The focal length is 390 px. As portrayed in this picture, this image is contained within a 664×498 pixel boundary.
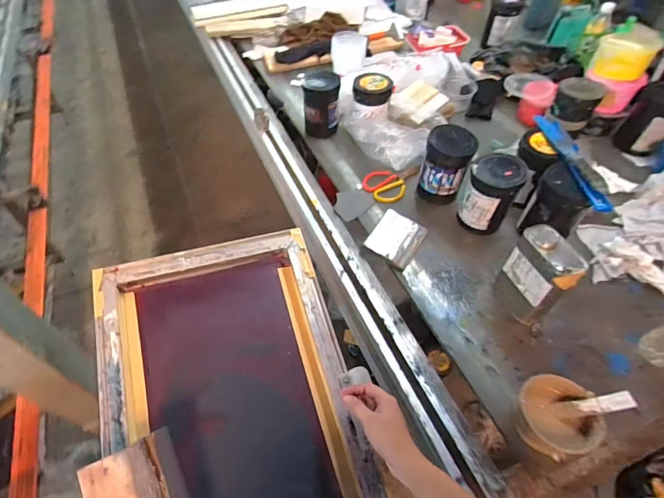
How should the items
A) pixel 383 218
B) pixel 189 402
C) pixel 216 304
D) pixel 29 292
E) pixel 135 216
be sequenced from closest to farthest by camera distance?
pixel 189 402
pixel 216 304
pixel 383 218
pixel 29 292
pixel 135 216

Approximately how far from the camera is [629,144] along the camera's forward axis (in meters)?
1.11

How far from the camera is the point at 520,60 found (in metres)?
1.25

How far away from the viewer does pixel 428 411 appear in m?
0.66

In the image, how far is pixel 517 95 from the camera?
119.1cm

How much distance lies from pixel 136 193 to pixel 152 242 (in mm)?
425

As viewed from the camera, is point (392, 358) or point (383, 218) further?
point (383, 218)

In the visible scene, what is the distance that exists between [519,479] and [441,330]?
26.4 cm

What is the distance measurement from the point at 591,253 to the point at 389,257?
0.44m

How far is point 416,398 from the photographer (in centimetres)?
67.7

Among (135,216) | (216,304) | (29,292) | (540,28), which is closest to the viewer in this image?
(216,304)

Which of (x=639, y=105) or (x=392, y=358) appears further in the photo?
(x=639, y=105)

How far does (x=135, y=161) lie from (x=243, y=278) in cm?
183.6

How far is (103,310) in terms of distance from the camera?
2.113 ft

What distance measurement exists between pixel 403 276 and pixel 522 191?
335 mm

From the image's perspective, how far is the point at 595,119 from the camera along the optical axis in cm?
106.2

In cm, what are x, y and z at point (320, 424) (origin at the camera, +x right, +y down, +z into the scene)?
(-2.2, 28.9, 63.8)

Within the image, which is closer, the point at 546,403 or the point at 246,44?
the point at 546,403

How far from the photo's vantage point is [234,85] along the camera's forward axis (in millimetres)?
1277

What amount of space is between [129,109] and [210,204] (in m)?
1.04

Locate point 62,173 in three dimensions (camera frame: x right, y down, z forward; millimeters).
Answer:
(-1526, -429, 2065)

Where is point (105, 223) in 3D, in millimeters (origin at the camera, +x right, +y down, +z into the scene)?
(-1160, -131, 1885)

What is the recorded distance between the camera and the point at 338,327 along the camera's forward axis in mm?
888
